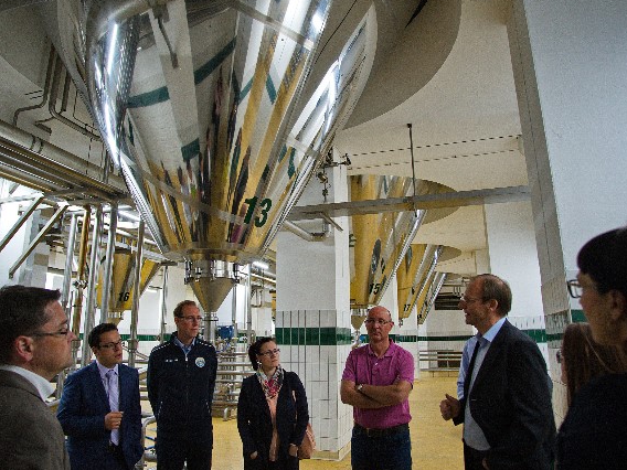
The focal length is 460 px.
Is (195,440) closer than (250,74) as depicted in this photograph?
No

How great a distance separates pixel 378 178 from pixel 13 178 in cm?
346

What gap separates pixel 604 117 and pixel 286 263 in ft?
10.9

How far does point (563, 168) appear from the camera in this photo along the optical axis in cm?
168

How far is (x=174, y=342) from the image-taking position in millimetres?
2502

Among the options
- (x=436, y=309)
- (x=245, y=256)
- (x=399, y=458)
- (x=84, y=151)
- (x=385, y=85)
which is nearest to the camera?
(x=245, y=256)

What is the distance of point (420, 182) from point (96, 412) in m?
4.47

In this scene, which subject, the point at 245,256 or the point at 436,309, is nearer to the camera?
the point at 245,256

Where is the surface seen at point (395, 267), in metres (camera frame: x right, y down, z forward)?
(1.00, 0.40, 5.75)

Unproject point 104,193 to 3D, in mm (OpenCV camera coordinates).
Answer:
(-1293, -256, 2816)

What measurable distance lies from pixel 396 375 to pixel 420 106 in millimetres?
2017

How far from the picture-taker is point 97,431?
1922mm

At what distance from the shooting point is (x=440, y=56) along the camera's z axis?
113 inches

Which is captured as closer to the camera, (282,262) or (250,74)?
(250,74)

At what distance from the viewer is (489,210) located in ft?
19.4

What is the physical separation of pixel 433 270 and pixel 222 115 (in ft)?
34.0

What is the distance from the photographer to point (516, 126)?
3.82 m

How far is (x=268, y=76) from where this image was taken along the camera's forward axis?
124cm

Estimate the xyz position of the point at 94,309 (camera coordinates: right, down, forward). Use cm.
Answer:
(-146, 50, 304)

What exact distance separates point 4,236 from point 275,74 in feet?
10.5

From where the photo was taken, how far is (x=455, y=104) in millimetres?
3450

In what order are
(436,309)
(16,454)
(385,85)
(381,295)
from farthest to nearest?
(436,309)
(381,295)
(385,85)
(16,454)

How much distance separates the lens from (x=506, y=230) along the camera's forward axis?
5.82 meters
